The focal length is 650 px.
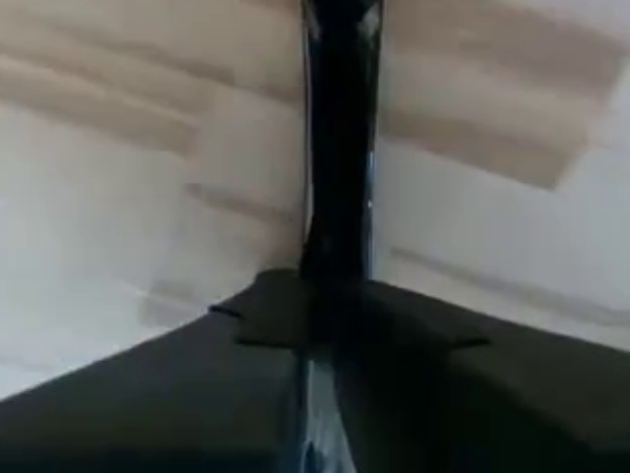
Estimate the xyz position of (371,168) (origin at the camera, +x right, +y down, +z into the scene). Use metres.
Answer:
(0.008, -0.011, 0.101)

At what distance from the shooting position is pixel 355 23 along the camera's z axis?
0.296 feet

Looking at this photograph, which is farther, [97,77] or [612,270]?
[612,270]

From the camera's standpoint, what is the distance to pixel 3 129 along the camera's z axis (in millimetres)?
90

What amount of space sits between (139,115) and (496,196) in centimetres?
5.7

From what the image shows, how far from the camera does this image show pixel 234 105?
0.094m

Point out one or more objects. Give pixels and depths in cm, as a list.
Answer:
- thin dark utensil [341, 51]: 9.2 cm

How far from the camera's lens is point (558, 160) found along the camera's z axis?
4.15 inches

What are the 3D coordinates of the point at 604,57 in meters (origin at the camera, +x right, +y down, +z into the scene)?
(0.043, -0.027, 0.099)

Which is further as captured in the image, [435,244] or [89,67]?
[435,244]

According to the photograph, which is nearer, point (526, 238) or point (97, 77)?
point (97, 77)

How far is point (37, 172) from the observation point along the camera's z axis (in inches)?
3.69

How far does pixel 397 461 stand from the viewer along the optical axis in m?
0.073

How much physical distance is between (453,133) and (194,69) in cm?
4.0

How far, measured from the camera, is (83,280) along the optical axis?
10.3 cm

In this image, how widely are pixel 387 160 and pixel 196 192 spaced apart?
0.098 ft

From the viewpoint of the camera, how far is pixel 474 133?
101mm
